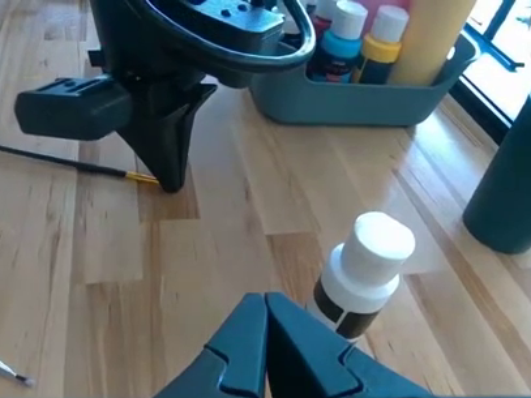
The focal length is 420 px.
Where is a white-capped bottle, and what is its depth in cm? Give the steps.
Position in the image: (356, 286)
Edge pixels: (331, 251), (392, 294)
Size in pixels = sqrt((392 - 331)^2 + (294 - 251)^2) = 75 px
Physical size ≈ 3.3 cm
Distance = focal length * physical size / size in pixels = 420 * 3.3 / 75 = 18.5 cm
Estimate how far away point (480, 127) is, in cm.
45.1
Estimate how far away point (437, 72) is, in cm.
38.8
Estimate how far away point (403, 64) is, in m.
0.381
